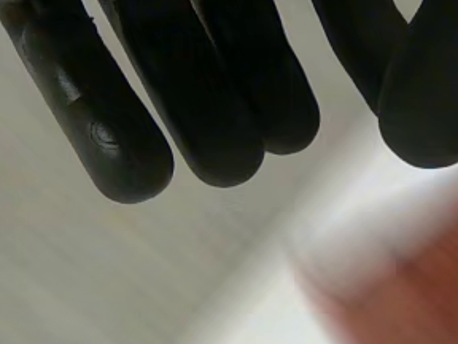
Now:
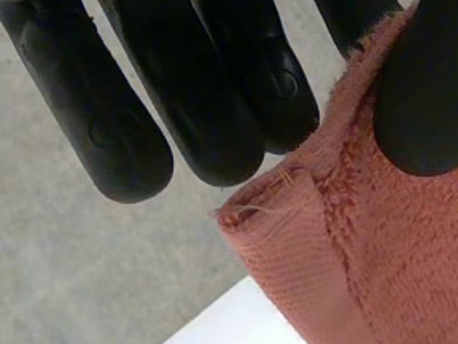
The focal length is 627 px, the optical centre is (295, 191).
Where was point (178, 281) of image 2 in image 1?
[183, 274]
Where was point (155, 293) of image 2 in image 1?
[161, 292]
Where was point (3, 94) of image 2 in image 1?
out of view
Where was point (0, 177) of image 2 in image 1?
out of view
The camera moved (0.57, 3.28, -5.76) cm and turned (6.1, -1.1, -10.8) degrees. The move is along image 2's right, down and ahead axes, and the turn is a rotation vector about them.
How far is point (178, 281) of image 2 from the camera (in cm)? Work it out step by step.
Match in image 1: (183, 274)
Lens distortion: small
Without the rotation = (183, 274) rotated by (-6.1, 1.1, 10.8) degrees = (173, 320)
Parallax in y = 320 - 281 = 39 px
Pixels from centre = 320 - 191 = 129 px
Depth = (focal length × move down - pixels from centre × move ahead) / parallax = (627 × 3.28 - 129 × (-5.76)) / 39 = (2056.56 - (-743.04)) / 39 = 2799.6 / 39 = 71.8 cm
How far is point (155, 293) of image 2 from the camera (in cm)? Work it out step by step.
Match in image 1: (161, 292)
Lens distortion: small
Without the rotation = (161, 292) rotated by (-6.1, 1.1, 10.8) degrees = (148, 334)
Parallax in y = 334 - 293 = 41 px
Pixels from centre = 334 - 191 = 143 px
Depth = (focal length × move down - pixels from centre × move ahead) / parallax = (627 × 3.28 - 143 × (-5.76)) / 41 = (2056.56 - (-823.68)) / 41 = 2880.24 / 41 = 70.2 cm
